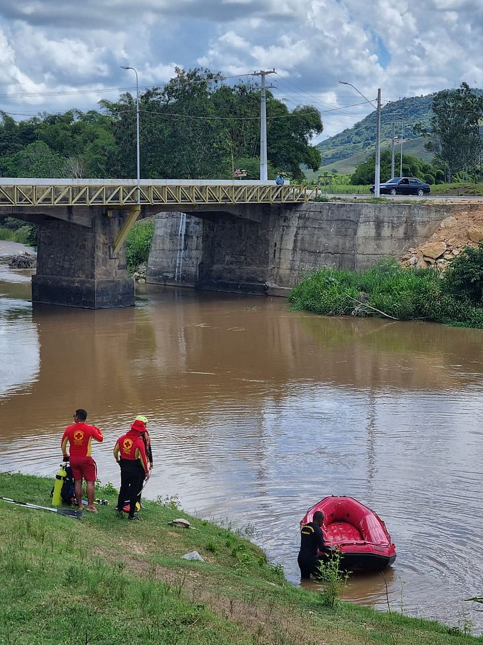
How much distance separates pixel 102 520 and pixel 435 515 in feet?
19.2

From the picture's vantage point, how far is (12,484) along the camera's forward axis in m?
13.7

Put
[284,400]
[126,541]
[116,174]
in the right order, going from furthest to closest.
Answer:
[116,174] > [284,400] > [126,541]

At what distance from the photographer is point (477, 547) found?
535 inches

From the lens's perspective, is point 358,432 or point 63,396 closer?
point 358,432

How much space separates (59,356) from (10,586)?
72.5 ft

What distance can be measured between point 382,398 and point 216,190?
2224 cm

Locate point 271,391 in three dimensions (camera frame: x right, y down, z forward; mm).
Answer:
(843, 1917, 25109)

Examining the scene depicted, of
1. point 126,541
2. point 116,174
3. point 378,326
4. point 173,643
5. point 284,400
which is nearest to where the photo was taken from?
point 173,643

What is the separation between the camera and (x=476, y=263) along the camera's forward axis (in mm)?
36219

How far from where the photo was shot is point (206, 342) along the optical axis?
3328 centimetres

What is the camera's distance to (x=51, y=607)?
8211 millimetres

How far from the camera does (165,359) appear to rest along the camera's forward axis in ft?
98.4

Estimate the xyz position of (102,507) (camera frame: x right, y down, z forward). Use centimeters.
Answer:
(-198, 264, 1281)

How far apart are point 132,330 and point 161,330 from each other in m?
1.14

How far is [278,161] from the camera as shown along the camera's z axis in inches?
2876

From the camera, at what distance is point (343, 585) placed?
1191cm

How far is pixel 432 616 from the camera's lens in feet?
36.8

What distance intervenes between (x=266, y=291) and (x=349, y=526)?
34695 mm

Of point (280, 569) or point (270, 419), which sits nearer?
point (280, 569)

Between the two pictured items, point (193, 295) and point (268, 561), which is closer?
point (268, 561)

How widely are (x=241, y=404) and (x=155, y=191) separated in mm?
20038

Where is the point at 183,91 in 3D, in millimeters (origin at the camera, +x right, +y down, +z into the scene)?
(-4260, -16966, 66000)
